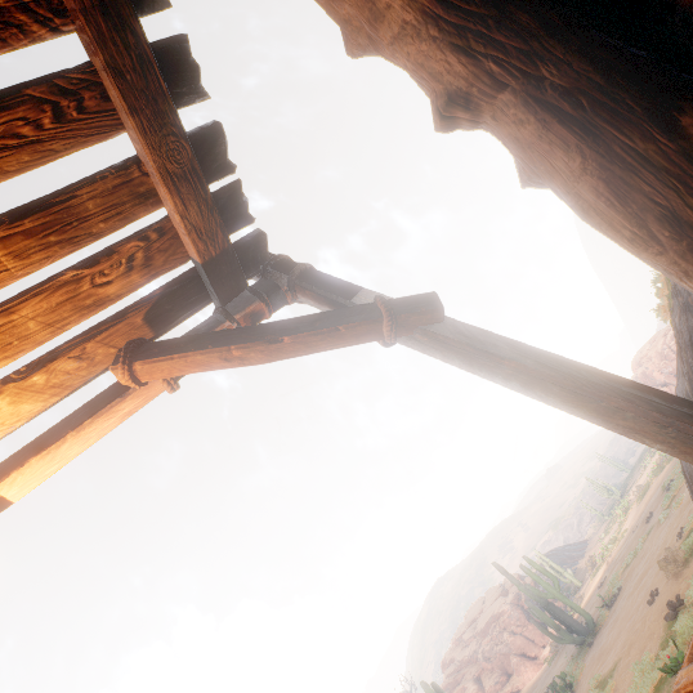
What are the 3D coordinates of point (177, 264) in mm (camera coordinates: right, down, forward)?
(-1212, -582, 2995)

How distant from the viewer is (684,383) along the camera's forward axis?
4.70m

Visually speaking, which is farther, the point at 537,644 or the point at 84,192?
the point at 537,644

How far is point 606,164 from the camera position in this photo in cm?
121

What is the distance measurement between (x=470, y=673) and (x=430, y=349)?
3049 centimetres

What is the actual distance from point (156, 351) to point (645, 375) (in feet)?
131

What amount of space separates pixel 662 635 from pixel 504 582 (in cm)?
2686

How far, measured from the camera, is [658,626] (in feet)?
27.1

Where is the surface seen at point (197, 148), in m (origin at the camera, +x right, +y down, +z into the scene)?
(-0.97, -1.29, 2.76)

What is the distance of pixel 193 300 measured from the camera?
3197 mm

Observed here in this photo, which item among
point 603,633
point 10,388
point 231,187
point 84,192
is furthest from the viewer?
point 603,633

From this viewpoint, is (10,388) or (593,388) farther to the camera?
(10,388)

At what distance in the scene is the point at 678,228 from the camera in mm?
1183

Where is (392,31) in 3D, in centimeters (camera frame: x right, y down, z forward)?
(16, -108, 144)

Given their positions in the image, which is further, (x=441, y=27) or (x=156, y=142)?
(x=156, y=142)

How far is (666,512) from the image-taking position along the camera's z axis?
14365 mm

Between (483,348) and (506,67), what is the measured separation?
1.46 metres

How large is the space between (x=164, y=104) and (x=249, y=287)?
129 cm

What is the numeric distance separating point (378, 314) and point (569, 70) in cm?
159

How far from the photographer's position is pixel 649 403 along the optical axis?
1973 mm

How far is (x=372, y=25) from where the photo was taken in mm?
1504

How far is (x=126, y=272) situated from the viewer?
277 centimetres

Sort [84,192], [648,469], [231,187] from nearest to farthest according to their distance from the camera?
[84,192], [231,187], [648,469]
